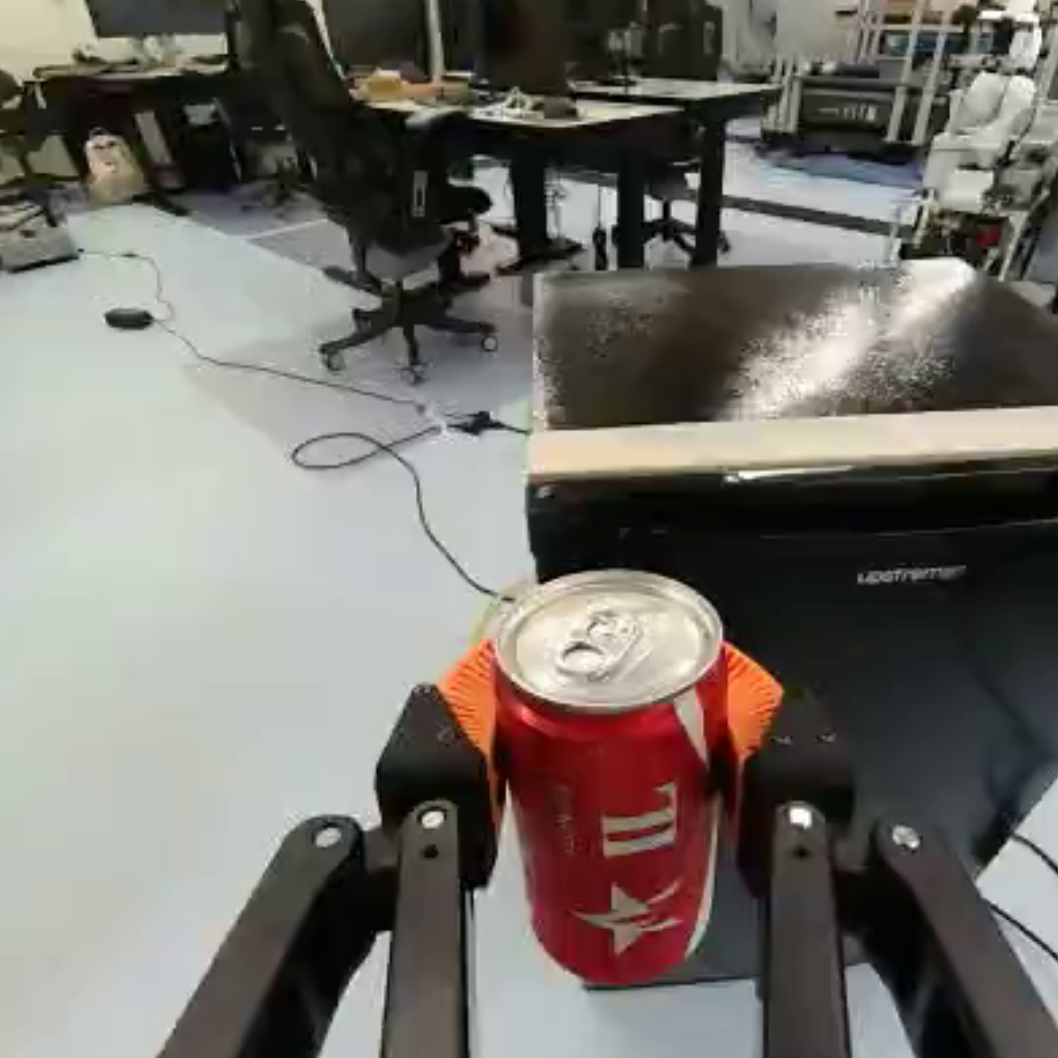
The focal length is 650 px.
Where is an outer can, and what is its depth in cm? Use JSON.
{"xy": [607, 653], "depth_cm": 15.5}
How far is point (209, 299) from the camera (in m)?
2.930
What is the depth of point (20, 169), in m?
4.474
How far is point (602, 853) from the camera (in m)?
0.158
